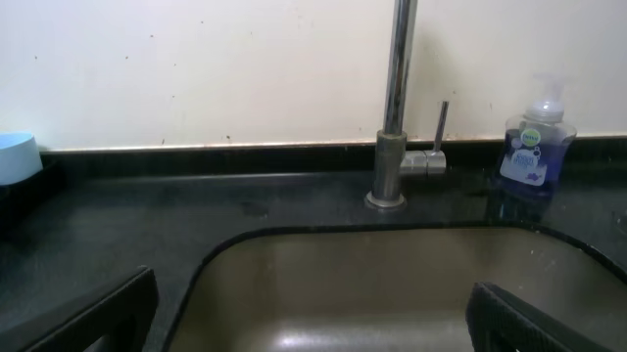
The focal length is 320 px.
Checking: how far is the spot at (363, 76) from my camera right now, in m?
Answer:
~0.452 meters
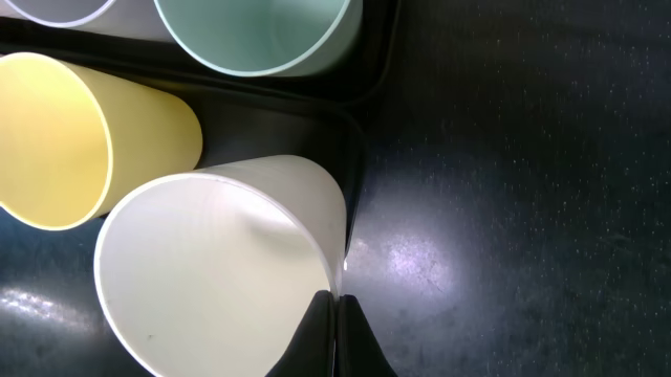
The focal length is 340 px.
Checking: how far is the spot at (414, 213) from my camera right now, in m?
Answer:
~0.206 meters
